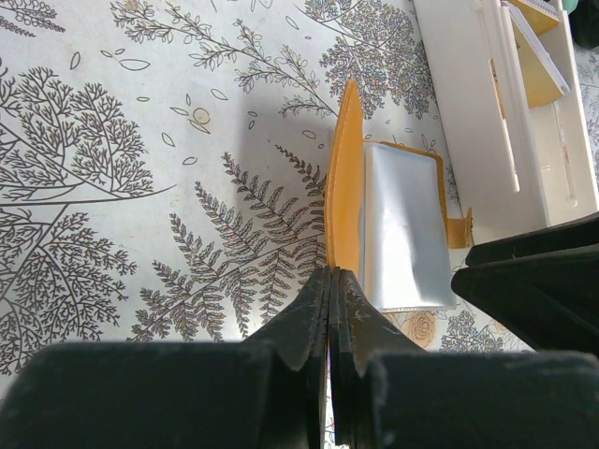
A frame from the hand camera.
The distance between the lens and the spot at [563, 136] is 11.3 inches.
distance from the spot at [456, 336] to the spot at [169, 338] is roughly 7.9 inches
The nearer to the camera, of the spot at [57, 25] and the spot at [456, 336], is the spot at [57, 25].
How much farther the spot at [460, 117] is than the spot at [197, 412] from the camera: 9.1 inches.
